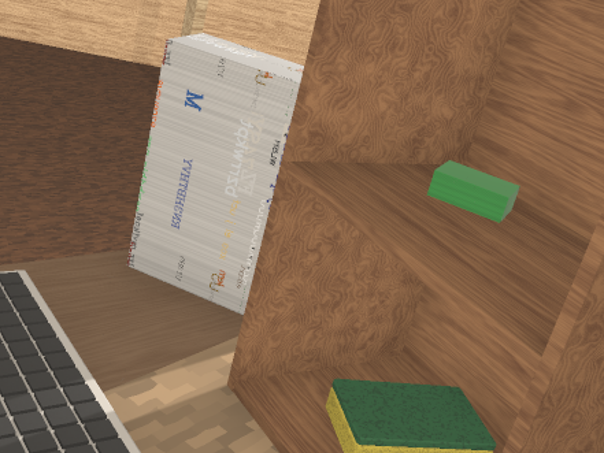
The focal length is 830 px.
From the camera's point of view, is the keyboard at column 11, row 431 or the spot at column 65, row 221 farther away? spot at column 65, row 221
depth check: the spot at column 234, row 65 vs the sponge at column 408, row 427, which is farther spot at column 234, row 65
depth of the block at column 473, row 190
Measure in cm. 52.9
Measure the straight-line distance from the sponge at column 408, row 427 to the block at column 473, row 190. Measure in cm. 16.6
Pick the farther one: the spot at column 421, row 364 or the spot at column 522, row 140. spot at column 421, row 364
I need to know: is the spot at column 125, row 205 nearer the camera than the spot at column 139, row 156 is? True or false? True.
